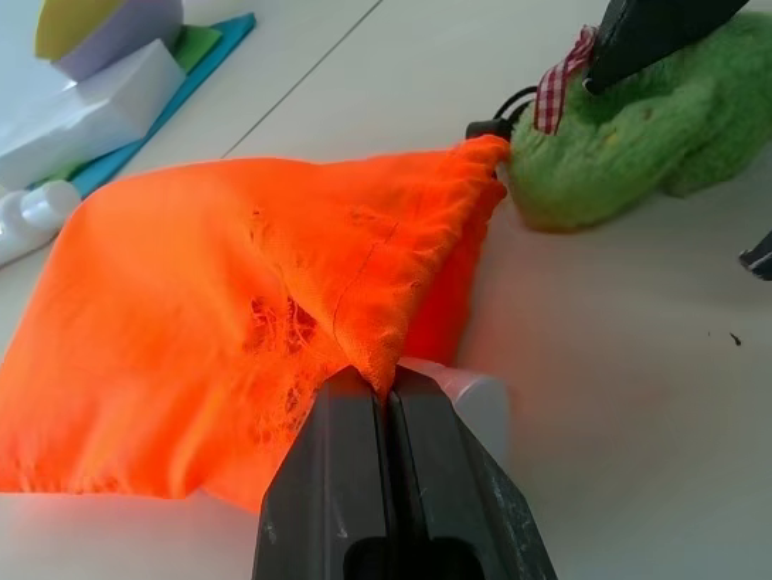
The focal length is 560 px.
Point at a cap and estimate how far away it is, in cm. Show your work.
Pixel: (48, 204)
Edges: (30, 224), (70, 184)
Span in pixels = sqrt((70 - 30)**2 + (224 - 184)**2) = 57 px
Physical span ~ 3.8 cm
Distance = focal length * physical span / span in pixels = 560 * 3.8 / 57 = 37.3 cm
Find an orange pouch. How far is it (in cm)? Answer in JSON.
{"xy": [206, 291], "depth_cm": 15.9}
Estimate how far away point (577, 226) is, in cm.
15.4
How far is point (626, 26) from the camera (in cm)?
13.6
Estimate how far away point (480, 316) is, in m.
0.15
